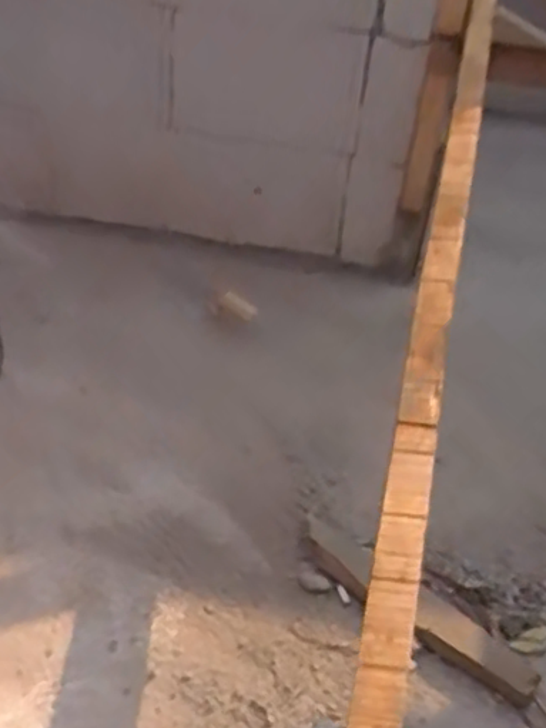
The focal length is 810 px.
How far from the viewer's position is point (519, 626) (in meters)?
0.920

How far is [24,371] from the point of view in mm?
1285

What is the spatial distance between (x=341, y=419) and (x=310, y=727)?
58.1cm

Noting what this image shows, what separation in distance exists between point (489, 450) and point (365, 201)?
60.6 cm

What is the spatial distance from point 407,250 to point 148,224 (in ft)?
1.737

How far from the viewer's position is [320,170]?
65.02 inches

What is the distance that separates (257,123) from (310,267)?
0.279m

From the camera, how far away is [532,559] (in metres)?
1.019

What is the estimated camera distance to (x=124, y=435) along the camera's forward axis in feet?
3.909

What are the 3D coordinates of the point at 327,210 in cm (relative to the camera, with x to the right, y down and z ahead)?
(10.3, -28.4, 167.6)

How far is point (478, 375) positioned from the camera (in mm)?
1442

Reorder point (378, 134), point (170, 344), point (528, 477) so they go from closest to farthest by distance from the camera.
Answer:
point (528, 477), point (170, 344), point (378, 134)

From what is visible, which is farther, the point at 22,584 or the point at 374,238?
the point at 374,238

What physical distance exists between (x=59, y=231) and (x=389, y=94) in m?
0.689

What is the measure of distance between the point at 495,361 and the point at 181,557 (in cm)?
76.1

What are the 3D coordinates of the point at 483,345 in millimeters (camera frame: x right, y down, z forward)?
(379, -21, 1508)

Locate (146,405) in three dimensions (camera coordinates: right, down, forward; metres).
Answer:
(-0.199, 0.072, 1.268)

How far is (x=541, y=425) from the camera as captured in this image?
1.350m

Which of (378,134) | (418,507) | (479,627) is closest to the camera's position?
(418,507)

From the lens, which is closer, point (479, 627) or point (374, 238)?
point (479, 627)

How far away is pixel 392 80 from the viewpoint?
4.992ft

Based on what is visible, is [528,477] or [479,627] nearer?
[479,627]

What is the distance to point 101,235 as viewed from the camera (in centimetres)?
172.3
